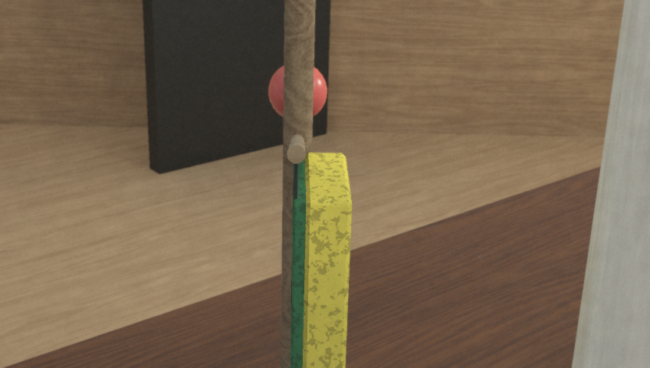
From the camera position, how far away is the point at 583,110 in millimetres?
3331

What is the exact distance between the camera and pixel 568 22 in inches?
126.53

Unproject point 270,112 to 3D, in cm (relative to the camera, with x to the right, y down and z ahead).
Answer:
(-17.3, -22.9, 313.1)

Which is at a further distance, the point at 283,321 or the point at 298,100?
the point at 283,321

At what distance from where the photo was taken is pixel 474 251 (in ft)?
3.48

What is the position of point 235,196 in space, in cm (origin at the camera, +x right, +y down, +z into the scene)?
(-25.5, 3.6, 280.2)

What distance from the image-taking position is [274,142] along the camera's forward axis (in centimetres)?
318.0

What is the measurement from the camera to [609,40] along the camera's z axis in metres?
3.24

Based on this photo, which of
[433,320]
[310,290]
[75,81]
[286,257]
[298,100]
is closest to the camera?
[310,290]

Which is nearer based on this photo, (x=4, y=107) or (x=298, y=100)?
(x=298, y=100)

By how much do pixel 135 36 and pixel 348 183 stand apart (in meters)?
2.83

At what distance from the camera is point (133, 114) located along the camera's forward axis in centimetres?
331.4

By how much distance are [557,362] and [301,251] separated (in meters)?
0.46

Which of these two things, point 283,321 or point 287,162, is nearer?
point 287,162

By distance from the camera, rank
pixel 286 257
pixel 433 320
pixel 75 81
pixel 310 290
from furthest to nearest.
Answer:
pixel 75 81, pixel 433 320, pixel 286 257, pixel 310 290

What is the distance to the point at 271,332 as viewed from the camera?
89.4 centimetres

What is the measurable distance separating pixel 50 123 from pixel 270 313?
257.1cm

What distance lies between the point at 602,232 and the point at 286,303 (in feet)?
1.01

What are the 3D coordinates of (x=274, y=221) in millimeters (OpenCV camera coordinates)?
(-138, 102, 2649)

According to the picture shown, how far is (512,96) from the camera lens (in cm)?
330.8

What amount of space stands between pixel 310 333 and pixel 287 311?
0.580 ft

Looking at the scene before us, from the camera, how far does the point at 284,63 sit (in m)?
0.61

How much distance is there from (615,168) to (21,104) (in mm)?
3153
